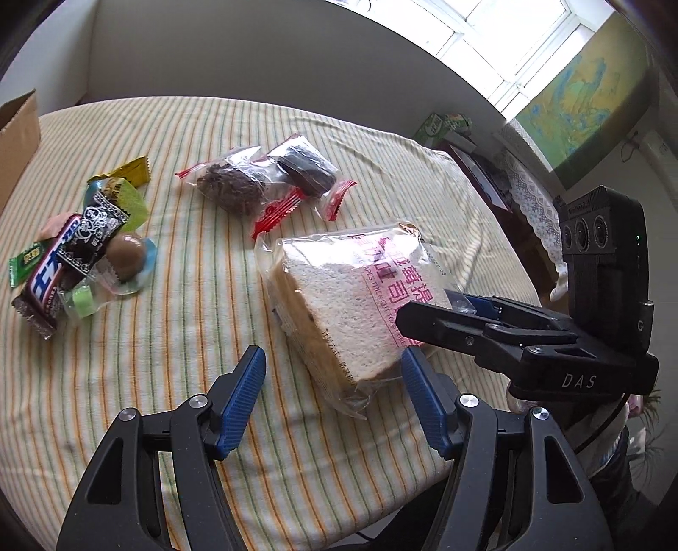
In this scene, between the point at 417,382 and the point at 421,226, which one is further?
the point at 421,226

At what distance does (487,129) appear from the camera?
845 mm

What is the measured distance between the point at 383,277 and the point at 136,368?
0.452ft

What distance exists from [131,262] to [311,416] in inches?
4.95

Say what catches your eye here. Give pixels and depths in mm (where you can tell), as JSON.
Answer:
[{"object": "bread", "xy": [352, 305], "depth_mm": 126}, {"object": "candy", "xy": [81, 259]}]

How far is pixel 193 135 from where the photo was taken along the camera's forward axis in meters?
0.19

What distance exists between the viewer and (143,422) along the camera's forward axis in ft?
0.19

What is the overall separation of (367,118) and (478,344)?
0.85m

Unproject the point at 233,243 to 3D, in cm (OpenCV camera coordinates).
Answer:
(-6.3, -2.4, 15.4)

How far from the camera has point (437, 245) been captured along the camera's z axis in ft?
0.83

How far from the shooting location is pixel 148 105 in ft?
0.59

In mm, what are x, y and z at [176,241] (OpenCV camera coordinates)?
(-96, -25, 137)

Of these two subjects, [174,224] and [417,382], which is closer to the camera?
[417,382]

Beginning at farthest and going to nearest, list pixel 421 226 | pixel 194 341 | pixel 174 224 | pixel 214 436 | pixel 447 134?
pixel 447 134 > pixel 421 226 > pixel 174 224 > pixel 194 341 > pixel 214 436

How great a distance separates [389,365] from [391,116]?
0.88m

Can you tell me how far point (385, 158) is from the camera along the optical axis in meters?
0.31

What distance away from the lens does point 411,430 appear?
14.0 cm

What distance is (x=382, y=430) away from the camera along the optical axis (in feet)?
0.44
